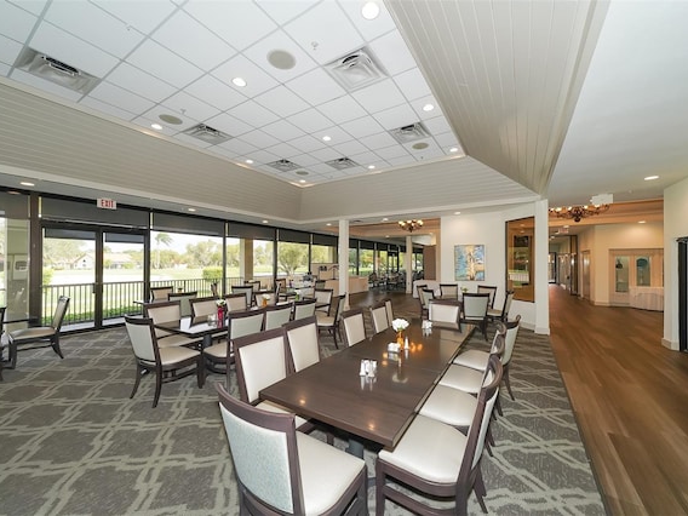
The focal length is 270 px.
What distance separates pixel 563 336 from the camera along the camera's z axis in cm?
556

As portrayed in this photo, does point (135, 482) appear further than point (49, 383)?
No

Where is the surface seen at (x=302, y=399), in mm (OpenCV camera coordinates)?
(-243, 839, 1633)

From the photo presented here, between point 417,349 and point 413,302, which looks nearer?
point 417,349

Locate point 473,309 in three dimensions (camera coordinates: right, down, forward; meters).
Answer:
(2.62, 1.04, 5.42)

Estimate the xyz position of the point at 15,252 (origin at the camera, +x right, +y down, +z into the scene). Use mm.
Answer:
(-6268, -104, 5466)

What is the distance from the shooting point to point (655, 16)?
1405mm

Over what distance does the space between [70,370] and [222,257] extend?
5162mm

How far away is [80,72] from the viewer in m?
3.15

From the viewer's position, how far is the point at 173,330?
342cm

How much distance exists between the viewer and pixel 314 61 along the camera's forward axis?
2875mm

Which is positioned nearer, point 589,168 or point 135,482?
point 135,482

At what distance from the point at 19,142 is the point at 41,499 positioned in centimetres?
455

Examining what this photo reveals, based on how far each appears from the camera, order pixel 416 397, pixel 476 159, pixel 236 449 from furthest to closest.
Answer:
pixel 476 159 > pixel 416 397 > pixel 236 449

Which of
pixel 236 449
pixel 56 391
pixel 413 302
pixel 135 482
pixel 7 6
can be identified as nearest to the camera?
pixel 236 449

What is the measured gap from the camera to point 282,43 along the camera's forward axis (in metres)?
2.65

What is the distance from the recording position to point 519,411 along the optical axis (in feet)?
9.23

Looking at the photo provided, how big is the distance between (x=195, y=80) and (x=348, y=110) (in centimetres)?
187

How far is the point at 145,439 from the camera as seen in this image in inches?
97.5

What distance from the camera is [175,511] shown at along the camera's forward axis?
1752 millimetres

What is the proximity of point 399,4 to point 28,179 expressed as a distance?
20.9ft

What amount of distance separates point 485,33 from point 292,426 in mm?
2745

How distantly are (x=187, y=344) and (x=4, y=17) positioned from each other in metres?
3.57
